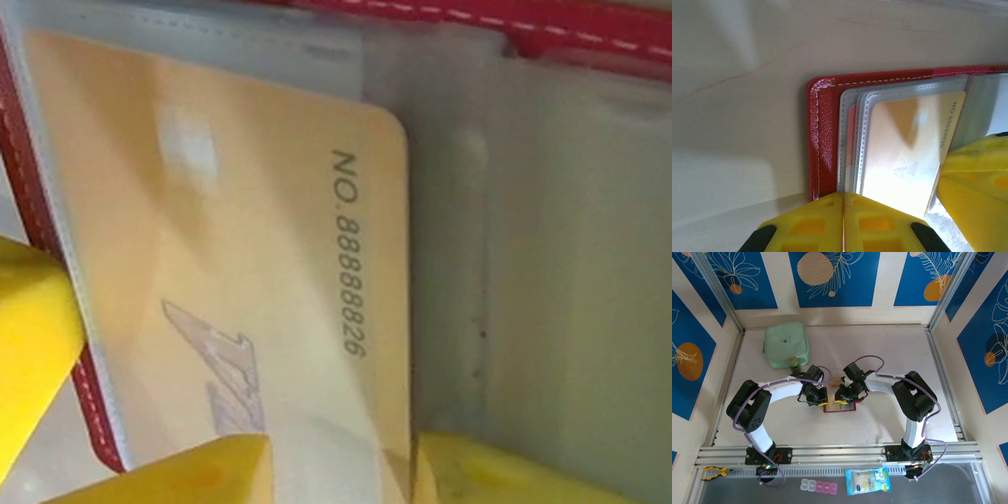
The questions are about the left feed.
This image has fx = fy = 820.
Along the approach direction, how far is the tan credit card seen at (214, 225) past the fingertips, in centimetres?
1.2 cm
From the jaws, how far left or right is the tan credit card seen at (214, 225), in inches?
left 0.6 in
